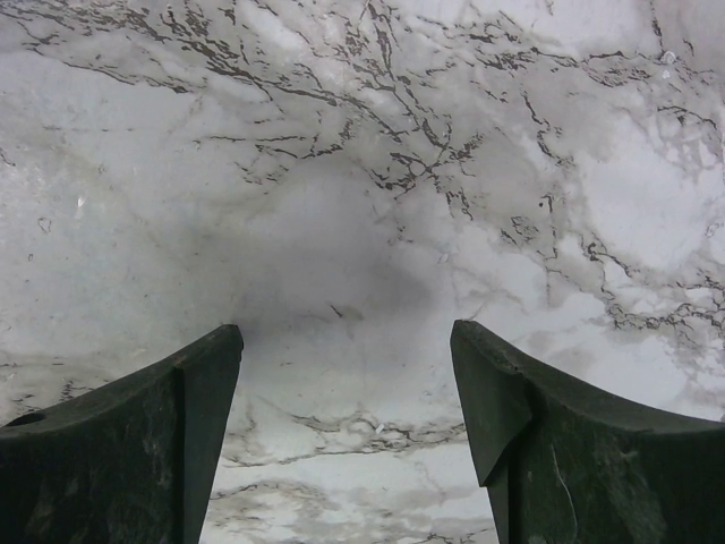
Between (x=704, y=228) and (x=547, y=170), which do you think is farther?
(x=704, y=228)

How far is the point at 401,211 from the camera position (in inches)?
5.92

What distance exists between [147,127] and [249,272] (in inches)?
2.03

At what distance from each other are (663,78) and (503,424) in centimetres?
13.7

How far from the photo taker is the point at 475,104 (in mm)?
141

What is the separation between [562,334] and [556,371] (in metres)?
0.106

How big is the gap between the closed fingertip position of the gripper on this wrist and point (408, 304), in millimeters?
30

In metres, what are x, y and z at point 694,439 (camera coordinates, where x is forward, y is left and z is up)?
(0.044, -0.033, -0.016)

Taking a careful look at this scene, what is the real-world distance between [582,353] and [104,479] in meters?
0.195

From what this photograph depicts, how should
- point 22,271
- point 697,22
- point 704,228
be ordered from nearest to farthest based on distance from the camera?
point 22,271 → point 697,22 → point 704,228

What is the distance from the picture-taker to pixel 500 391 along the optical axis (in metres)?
0.101

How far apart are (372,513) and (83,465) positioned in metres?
0.180

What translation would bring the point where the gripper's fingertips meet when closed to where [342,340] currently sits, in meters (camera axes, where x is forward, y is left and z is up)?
(0.017, 0.001, -0.007)

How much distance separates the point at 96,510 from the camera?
0.221 feet

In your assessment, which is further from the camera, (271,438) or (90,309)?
(271,438)

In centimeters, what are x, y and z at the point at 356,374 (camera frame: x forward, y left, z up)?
(17.5, 0.3, -3.9)

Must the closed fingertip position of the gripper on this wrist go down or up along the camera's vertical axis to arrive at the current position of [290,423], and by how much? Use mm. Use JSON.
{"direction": "down", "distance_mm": 41}

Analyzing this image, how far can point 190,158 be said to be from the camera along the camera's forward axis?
0.127 meters

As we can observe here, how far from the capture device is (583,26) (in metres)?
0.140

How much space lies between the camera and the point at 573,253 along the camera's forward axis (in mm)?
177

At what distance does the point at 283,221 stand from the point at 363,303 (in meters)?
0.042

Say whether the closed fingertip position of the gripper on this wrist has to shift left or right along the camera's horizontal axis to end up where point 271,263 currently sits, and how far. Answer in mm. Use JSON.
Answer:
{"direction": "left", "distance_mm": 24}

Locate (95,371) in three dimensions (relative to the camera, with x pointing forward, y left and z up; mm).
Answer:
(146, 89, -32)

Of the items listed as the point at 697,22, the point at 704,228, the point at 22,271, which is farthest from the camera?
the point at 704,228

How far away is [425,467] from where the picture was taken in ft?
0.687

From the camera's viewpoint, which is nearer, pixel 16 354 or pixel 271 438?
pixel 16 354

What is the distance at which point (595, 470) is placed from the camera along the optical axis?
0.062 metres
